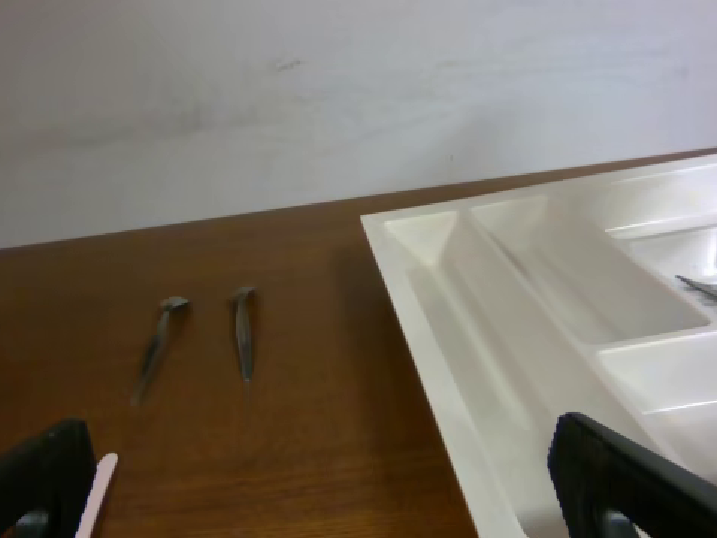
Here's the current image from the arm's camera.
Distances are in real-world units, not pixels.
distance from point (393, 502) to point (230, 201) is roughly 45.6 centimetres
The distance between the camera and point (154, 60) comes out to 53.5 centimetres.
The estimated depth of point (230, 201) from the camera is 62.1 centimetres.
Checking point (393, 502) against point (644, 322), the one with less depth is point (393, 502).
